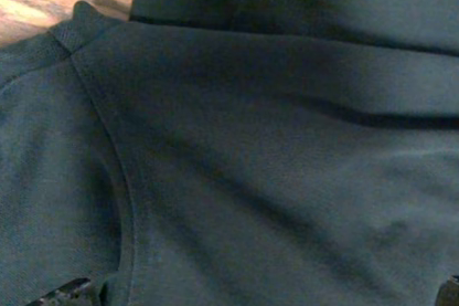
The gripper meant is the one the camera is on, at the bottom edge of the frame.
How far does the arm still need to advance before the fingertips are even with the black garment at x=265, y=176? Still 0.101 metres.
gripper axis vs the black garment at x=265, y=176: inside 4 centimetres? Yes.
